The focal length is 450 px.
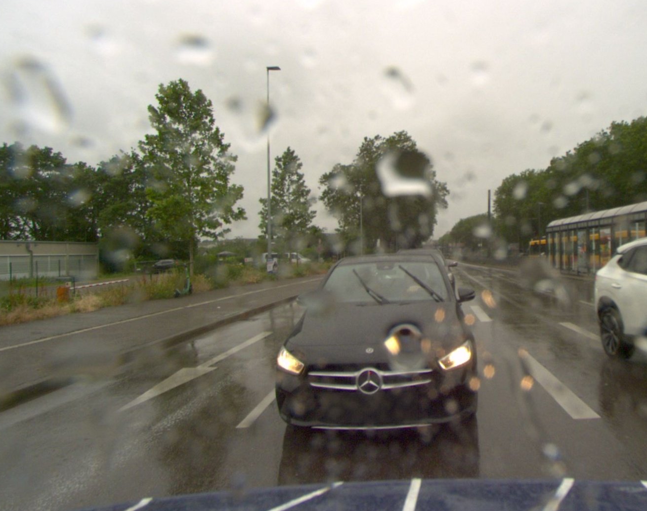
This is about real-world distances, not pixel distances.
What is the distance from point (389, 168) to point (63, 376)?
177 ft

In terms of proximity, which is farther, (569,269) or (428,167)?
(428,167)

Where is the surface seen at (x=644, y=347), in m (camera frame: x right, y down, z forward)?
(3.58, 1.03, 4.38)

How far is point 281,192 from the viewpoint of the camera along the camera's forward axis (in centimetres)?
3259

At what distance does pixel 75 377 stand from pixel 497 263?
43241 millimetres

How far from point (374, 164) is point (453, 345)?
53.0m

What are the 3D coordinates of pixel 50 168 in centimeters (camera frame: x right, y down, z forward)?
(-3518, -1171, 6969)

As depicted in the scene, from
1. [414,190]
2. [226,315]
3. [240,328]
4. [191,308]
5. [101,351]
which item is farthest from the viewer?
[414,190]

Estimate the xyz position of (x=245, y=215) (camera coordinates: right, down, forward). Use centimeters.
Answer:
(-321, -183, 2158)

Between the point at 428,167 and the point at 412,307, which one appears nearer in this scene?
the point at 412,307

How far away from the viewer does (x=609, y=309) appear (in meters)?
5.33

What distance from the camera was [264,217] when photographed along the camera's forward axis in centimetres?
3223

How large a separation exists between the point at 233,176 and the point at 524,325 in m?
15.4

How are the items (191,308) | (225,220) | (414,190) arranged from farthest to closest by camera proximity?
(414,190) > (225,220) > (191,308)

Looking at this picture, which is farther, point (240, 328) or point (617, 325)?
point (240, 328)

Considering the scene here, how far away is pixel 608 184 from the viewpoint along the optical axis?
51.1 metres

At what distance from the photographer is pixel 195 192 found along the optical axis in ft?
63.5

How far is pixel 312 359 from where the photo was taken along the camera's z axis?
147 inches

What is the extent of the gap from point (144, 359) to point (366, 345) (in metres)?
5.68

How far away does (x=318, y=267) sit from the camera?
1549 inches

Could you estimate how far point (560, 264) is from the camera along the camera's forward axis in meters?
23.5

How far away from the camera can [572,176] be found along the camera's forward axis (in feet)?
188

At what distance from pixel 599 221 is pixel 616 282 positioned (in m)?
15.6
